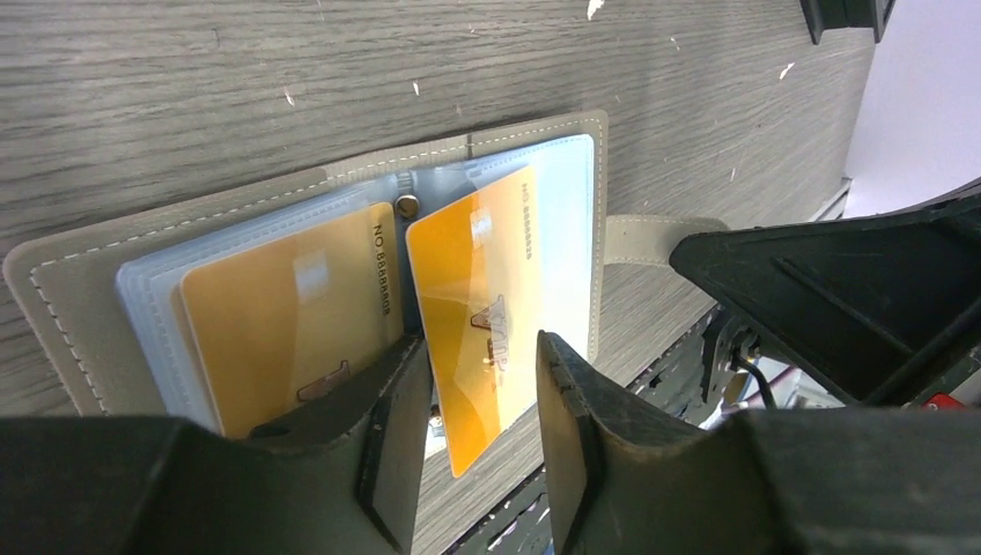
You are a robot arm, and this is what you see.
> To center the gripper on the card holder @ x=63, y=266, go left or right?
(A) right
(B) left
B
